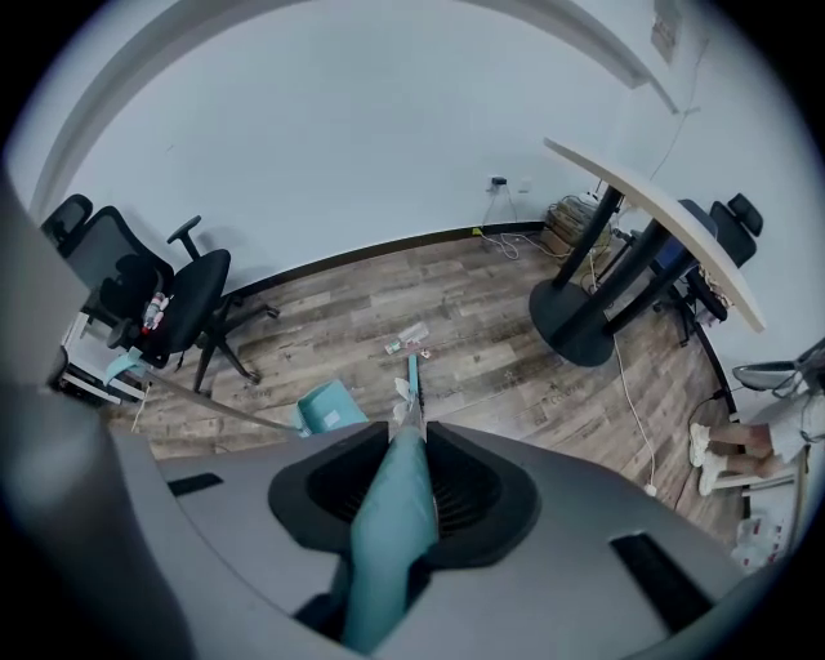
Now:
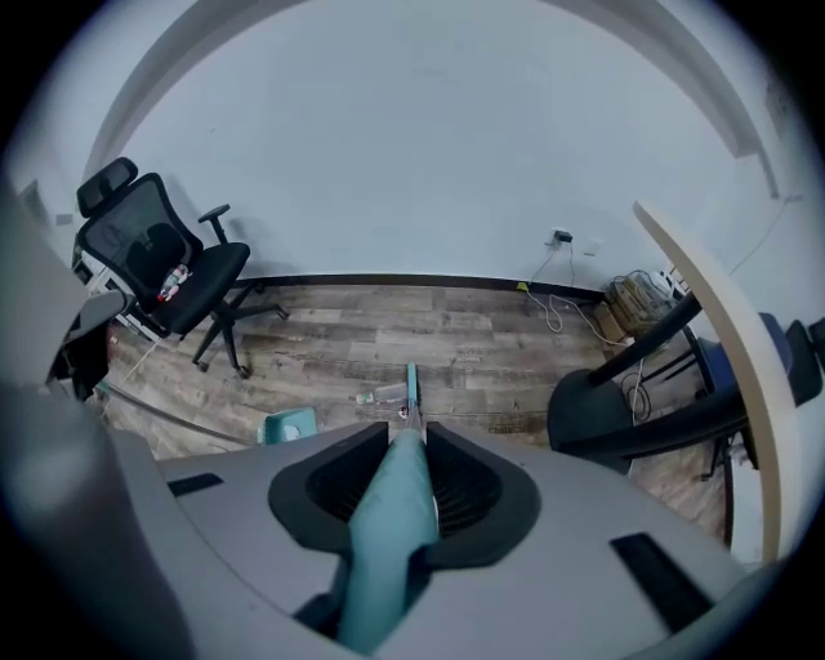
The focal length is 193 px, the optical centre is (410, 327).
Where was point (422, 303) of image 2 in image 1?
[399, 265]
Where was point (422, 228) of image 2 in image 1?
[384, 199]
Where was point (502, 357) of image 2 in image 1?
[480, 287]
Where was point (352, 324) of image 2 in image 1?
[344, 299]
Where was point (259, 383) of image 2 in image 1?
[274, 381]
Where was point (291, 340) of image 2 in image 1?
[291, 332]
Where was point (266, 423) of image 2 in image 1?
[299, 409]
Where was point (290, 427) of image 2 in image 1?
[324, 402]
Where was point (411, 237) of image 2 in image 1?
[377, 209]
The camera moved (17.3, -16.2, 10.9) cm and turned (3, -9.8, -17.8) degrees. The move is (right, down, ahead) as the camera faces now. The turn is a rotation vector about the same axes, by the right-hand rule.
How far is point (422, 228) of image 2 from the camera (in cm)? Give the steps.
Same point in image 1: (384, 199)
Lens distortion: too large to triangulate
Depth ≈ 82.8 cm
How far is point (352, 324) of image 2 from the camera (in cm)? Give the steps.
Same point in image 1: (344, 299)
Lens distortion: small
With the camera's turn undone = (344, 299) rotated by (-3, 9.8, 17.8) degrees = (389, 297)
Shift in x = 389 − 352 = 37 px
Pixels from centre = 389 − 410 = -21 px
Depth = (focal length × move right − pixels from centre × move ahead) / shift = (193 × 17.3 − (-21) × 10.9) / 37 = (3338.9 − (-228.9)) / 37 = 3567.8 / 37 = 96.4 cm
